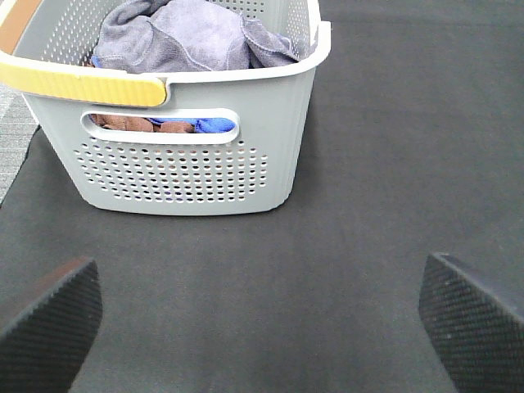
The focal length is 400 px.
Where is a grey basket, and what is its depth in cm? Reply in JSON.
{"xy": [188, 173], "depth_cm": 36.5}
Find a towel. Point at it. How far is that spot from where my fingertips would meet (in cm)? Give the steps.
Where the fingertips would meet: pixel (260, 284), depth ~ 12.1 cm
Towel: pixel (188, 37), depth ~ 50.0 cm
Forward = object depth - fingertip depth = 50.0 - 12.1 = 37.9 cm
Right of the fingertips ~ -8.8 cm
Down from the fingertips ~ -20.6 cm
Straight-line distance = sqrt(forward**2 + right**2 + down**2) = sqrt(37.9**2 + (-8.8)**2 + (-20.6)**2) = 44.0 cm
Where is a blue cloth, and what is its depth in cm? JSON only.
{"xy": [214, 126], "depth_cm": 42.6}
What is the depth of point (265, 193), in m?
0.407
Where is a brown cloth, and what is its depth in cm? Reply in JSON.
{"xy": [131, 124], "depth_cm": 43.2}
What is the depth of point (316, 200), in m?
0.451
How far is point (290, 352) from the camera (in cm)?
34.7
